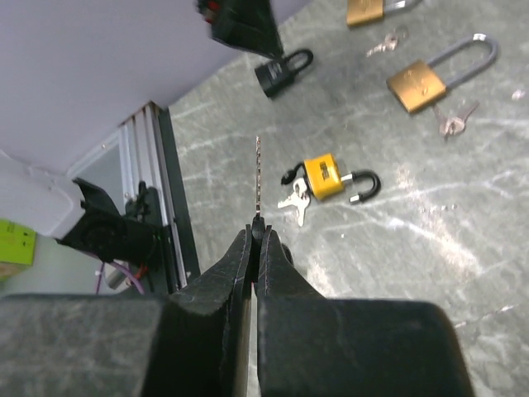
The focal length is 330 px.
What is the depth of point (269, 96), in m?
0.492
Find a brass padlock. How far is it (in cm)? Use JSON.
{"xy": [417, 86], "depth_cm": 37.5}
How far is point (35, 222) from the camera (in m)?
0.361
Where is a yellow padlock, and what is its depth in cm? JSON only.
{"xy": [324, 181], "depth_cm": 38.0}
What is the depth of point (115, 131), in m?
0.677
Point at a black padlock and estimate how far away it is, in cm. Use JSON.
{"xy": [276, 74], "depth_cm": 47.6}
